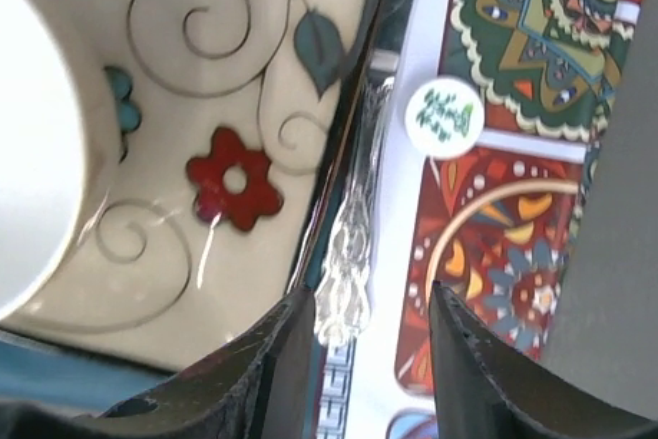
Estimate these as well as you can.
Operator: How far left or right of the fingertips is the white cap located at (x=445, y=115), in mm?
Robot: right by 25
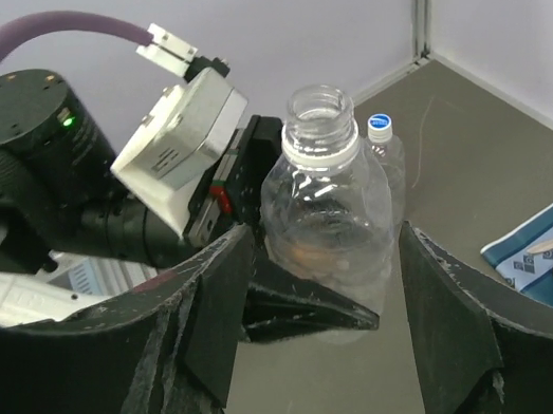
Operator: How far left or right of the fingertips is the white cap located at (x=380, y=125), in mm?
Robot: right by 60
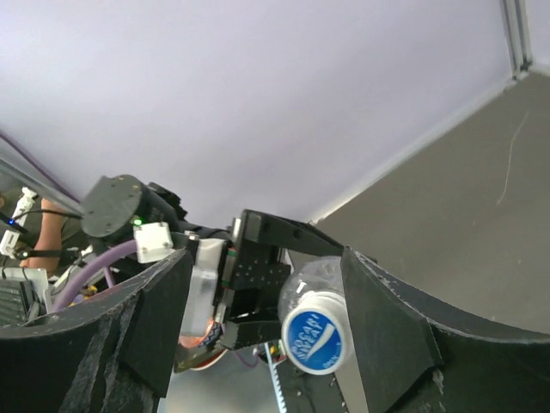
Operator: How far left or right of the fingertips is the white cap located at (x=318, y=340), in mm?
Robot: right by 22
